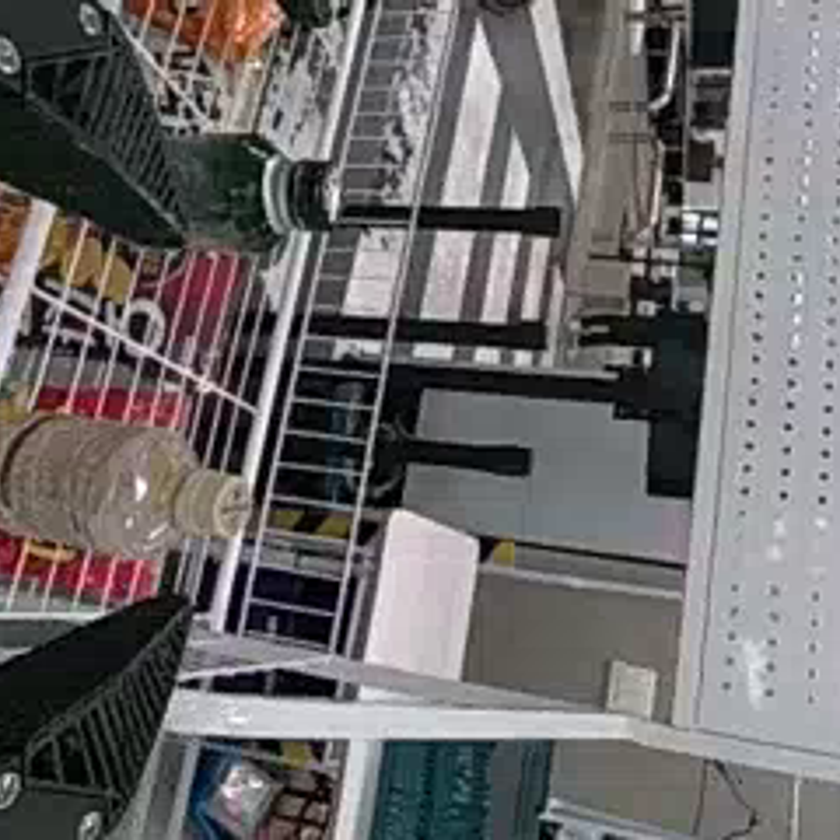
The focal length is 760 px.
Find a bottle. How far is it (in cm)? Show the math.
Pixel: (99, 484)
Edges: (105, 550), (124, 425)
Size in the image = sqrt((124 - 105)^2 + (550 - 425)^2) = 126 px
Real size ≈ 5.8 cm
Distance = focal length * real size / size in the image = 760 * 5.8 / 126 = 35.0 cm
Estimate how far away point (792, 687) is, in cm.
48.3
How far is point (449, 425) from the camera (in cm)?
242.8
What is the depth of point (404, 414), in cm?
246.0
